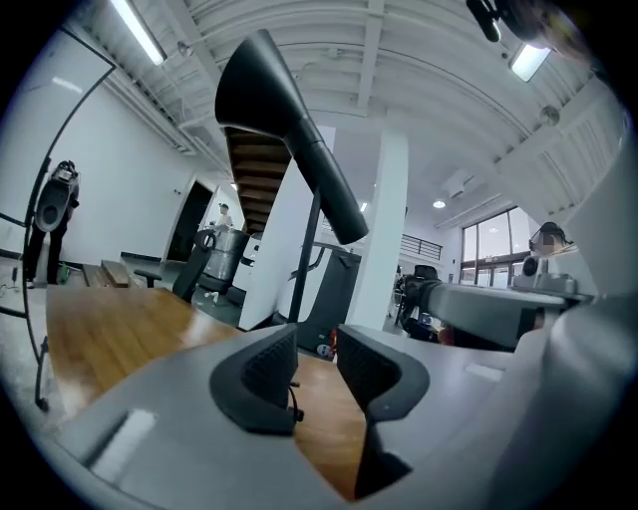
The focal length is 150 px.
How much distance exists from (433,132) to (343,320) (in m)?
2.25

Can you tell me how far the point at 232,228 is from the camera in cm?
228.5

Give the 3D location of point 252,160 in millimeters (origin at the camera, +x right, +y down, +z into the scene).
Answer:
(-1203, -1656, 2318)

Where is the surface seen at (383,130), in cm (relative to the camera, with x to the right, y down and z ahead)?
(64.8, -125.4, 122.3)

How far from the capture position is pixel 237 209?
365.1 cm

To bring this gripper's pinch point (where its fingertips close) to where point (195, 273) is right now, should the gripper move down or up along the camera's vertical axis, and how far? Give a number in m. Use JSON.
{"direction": "down", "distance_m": 0.081}

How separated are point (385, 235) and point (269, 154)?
2.27 metres

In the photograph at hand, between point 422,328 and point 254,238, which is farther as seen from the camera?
point 254,238

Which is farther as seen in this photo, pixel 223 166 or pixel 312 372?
pixel 223 166

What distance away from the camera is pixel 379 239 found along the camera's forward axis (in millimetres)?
1002

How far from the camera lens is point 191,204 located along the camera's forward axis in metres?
2.92

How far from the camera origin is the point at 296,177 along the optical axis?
1382 millimetres

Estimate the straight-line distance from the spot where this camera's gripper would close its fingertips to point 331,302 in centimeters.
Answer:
134.8

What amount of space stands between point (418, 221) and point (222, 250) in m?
8.13

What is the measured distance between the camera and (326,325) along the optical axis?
1350 mm

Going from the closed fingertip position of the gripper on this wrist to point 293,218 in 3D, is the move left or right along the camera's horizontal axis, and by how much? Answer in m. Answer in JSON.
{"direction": "left", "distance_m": 0.293}

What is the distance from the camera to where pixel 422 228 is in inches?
264.24

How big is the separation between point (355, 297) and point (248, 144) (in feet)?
9.19

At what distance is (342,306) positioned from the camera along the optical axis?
4.521 feet

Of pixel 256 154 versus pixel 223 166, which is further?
pixel 223 166

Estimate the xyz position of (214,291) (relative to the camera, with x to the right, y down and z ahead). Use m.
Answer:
(-1.662, 0.608, 2.063)

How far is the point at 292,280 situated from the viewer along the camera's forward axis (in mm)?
1538

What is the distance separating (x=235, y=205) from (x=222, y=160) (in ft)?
4.22

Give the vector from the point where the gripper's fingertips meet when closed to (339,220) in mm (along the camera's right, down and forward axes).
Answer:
(15, -92, 66)

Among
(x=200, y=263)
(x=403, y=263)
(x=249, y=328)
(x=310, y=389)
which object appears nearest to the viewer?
(x=310, y=389)

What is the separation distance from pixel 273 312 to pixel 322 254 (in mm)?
970

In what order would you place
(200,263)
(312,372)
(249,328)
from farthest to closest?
(249,328) → (200,263) → (312,372)
